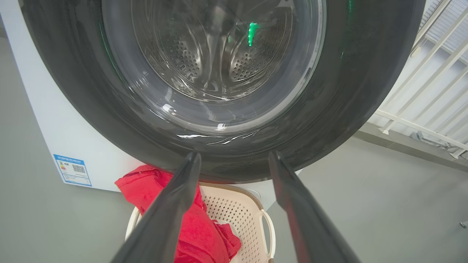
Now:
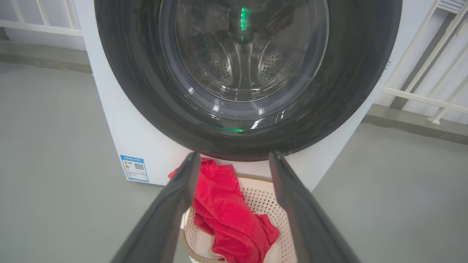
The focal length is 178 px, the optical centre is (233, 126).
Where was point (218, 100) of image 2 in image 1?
[180, 100]
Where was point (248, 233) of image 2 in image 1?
[206, 250]
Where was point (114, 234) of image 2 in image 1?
[44, 252]
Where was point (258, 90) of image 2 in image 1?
[229, 90]
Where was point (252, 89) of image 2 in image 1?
[223, 90]
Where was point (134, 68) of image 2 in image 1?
[68, 48]
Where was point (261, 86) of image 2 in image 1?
[233, 87]
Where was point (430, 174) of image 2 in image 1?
[378, 178]
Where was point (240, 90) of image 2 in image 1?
[208, 90]
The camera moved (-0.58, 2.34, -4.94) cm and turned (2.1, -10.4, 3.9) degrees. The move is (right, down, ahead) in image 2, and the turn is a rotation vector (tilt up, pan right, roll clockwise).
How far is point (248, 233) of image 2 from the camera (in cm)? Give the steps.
Match in image 1: (206, 250)
Lens distortion: small
With the camera's turn undone = (206, 250) rotated by (-2.1, 10.4, -3.9) degrees = (247, 260)
Shift in y = 260 − 233 = 27 px
Pixels from centre = 260 − 126 = 134 px
Depth = (focal length × move down − pixels from centre × move ahead) ÷ shift = (178 × 2.34 − 134 × (-4.94)) ÷ 27 = (416.52 − (-661.96)) ÷ 27 = 1078.48 ÷ 27 = 39.9 cm
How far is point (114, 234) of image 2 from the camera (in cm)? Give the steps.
Match in image 1: (44, 252)
Lens distortion: too large to triangulate
Estimated depth ≈ 44.7 cm
